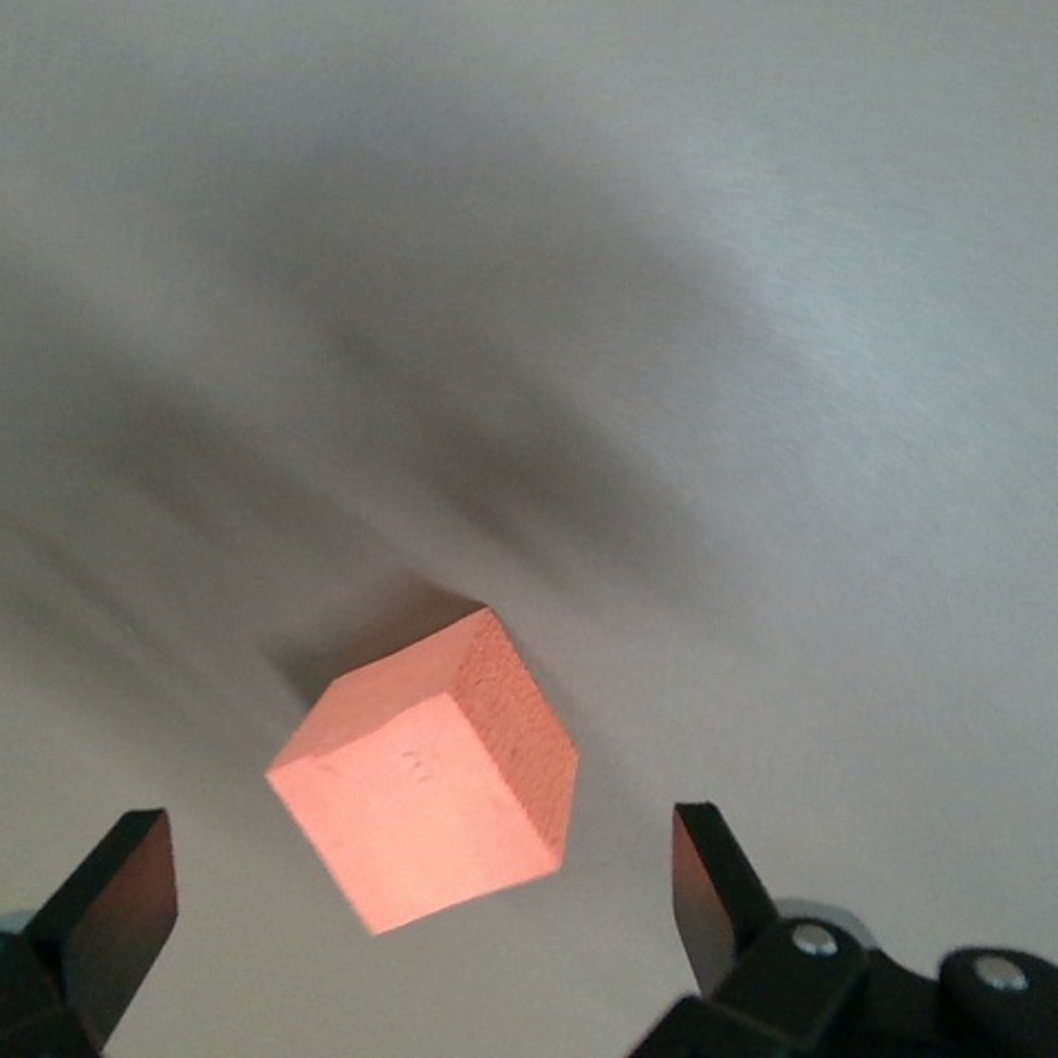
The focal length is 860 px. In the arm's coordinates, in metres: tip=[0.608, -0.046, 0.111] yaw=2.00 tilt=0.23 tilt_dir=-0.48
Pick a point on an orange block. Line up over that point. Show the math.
Orange block: pixel (424, 776)
Spot straight below the gripper: (514, 617)
Error right in the image ≈ -0.015 m
Error up in the image ≈ -0.021 m
Image right, in the arm's axes = (cos(yaw), sin(yaw)) = (cos(2.00), sin(2.00)) = (-0.416, 0.909)
Image up, in the arm's axes = (-sin(yaw), cos(yaw)) = (-0.909, -0.416)
Move = error right · image right + error up · image up = -0.015 · (-0.416, 0.909) + (-0.021) · (-0.909, -0.416) = (0.025, -0.005) m
Goal = tip + move = (0.608, -0.046) + (0.025, -0.005) = (0.633, -0.051) m
Distance to move = √(0.025² + (-0.005)²) = 0.025 m
Lined up before the move (within 0.02 m)? 0.025 ≥ 0.02, so no
